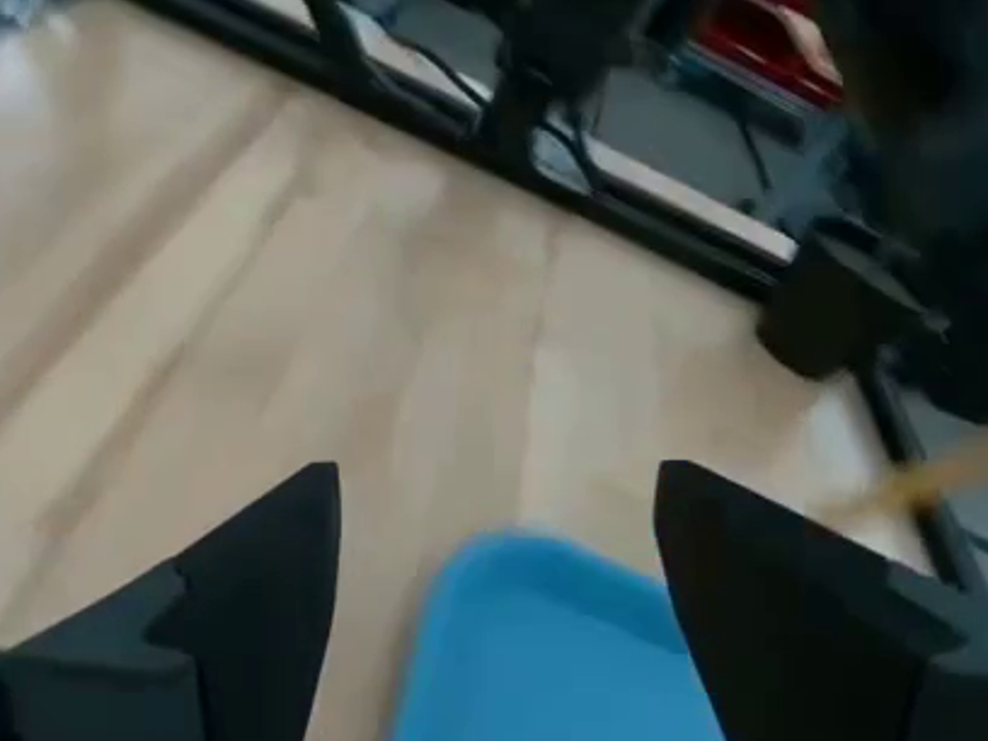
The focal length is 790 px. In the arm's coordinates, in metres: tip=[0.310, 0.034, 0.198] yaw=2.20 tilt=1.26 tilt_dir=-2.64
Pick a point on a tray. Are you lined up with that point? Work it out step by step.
Tray: pixel (553, 703)
Where the gripper would land if lowered straight down: below the image
Gap right in the image ≈ 0.131 m
Gap up in the image ≈ 0.089 m
Image right, in the arm's axes = (cos(yaw), sin(yaw)) = (cos(2.20), sin(2.20)) = (-0.589, 0.808)
Image up, in the arm's axes = (-sin(yaw), cos(yaw)) = (-0.808, -0.589)
Move = gap right × image right + gap up × image up = 0.131 × (-0.589, 0.808) + 0.089 × (-0.808, -0.589) = (-0.149, 0.053) m
Target = tip + move = (0.310, 0.034) + (-0.149, 0.053) = (0.161, 0.087) m
Length of the move = √((-0.149)² + 0.053²) = 0.158 m
Lined up (within 0.02 m)? 0.158 ≥ 0.02, so no
